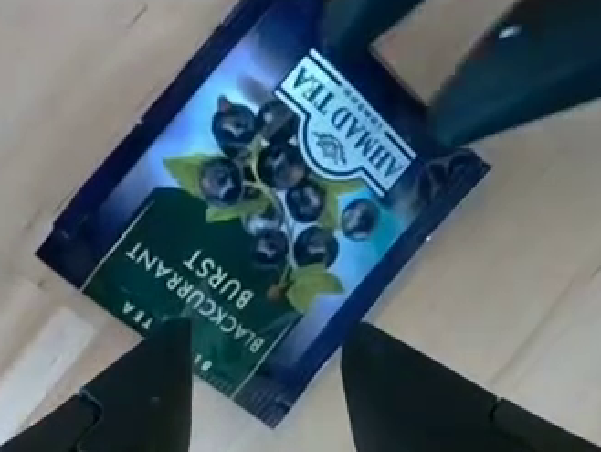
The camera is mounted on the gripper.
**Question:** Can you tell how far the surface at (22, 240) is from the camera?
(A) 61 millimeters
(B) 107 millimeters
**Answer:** (B) 107 millimeters

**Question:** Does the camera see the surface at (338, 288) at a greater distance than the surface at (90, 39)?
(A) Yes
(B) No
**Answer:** (A) Yes

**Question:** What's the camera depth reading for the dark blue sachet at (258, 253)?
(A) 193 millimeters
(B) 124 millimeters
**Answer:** (B) 124 millimeters

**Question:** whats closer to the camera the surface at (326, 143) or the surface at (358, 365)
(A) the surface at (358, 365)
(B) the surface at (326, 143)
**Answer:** (A) the surface at (358, 365)

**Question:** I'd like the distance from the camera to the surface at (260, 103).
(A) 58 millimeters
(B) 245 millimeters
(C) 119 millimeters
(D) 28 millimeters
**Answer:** (C) 119 millimeters

